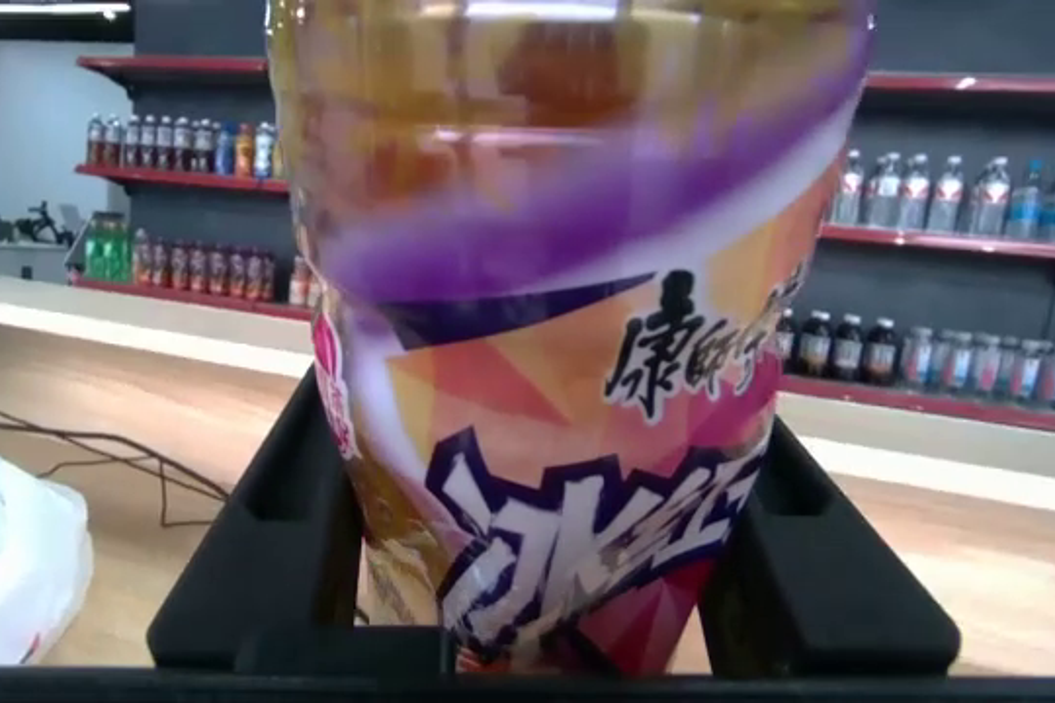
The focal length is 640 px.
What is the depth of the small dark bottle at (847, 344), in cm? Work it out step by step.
Actual span ≈ 17.4 cm
Opposite edges: (843, 380), (852, 314)
Span in pixels = √((852 - 843)² + (380 - 314)²) = 67 px
Distance from the camera = focal length · actual span / span in pixels = 640 · 17.4 / 67 = 166.2 cm
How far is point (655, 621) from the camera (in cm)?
8.5
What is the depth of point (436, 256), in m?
0.060
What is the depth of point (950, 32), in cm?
163.5
